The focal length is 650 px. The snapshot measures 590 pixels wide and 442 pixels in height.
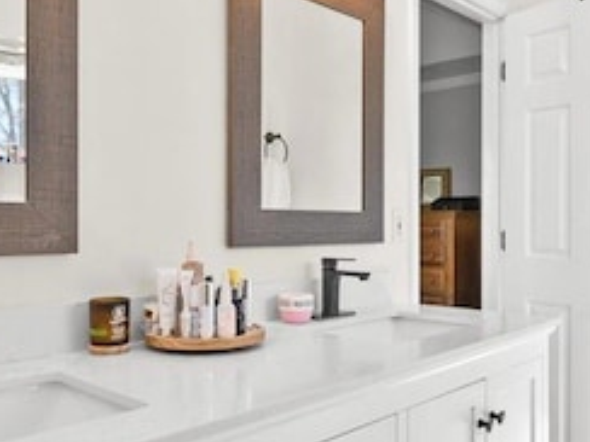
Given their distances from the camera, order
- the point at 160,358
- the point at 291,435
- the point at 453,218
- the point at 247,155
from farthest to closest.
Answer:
1. the point at 453,218
2. the point at 247,155
3. the point at 160,358
4. the point at 291,435

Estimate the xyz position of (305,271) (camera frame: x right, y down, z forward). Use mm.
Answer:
(33, 147, 1841)

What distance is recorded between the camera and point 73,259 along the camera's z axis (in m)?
1.33

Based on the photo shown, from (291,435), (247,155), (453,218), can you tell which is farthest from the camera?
(453,218)

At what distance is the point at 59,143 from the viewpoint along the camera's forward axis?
130cm

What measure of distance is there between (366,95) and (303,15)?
34cm

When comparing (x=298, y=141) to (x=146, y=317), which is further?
(x=298, y=141)

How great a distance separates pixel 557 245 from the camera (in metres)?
2.54

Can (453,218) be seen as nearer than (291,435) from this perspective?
No

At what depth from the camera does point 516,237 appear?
2665 millimetres

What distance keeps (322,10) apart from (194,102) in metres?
0.57

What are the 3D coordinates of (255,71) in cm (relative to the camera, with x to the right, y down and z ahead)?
(-10, -38, 168)

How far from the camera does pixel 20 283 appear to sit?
1.25 meters

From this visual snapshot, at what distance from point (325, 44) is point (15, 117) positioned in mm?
947

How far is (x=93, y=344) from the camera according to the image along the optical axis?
50.6 inches

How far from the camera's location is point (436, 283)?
350 cm

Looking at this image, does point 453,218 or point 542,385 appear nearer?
point 542,385

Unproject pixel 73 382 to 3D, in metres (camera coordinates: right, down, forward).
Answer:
(-0.37, 0.27, 1.08)

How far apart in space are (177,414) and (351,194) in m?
1.20

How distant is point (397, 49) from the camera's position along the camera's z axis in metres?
2.16

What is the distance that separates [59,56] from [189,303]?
551mm

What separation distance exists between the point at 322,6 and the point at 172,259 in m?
0.88

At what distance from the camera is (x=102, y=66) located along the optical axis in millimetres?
1380
